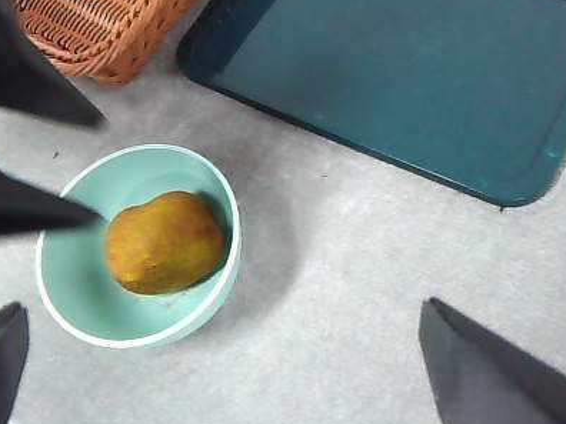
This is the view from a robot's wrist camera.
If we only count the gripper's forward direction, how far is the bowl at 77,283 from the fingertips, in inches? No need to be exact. About 9 inches
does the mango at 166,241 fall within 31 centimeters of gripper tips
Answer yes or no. Yes
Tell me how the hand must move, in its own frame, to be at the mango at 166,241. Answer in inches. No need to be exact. Left by 1 inch, down by 4 inches, forward by 9 inches
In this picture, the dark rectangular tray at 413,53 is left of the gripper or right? Right
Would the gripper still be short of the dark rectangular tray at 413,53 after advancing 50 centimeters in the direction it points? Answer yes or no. No
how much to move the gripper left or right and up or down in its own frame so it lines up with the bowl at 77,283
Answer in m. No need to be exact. Left by 0.08 meters, down by 0.12 meters
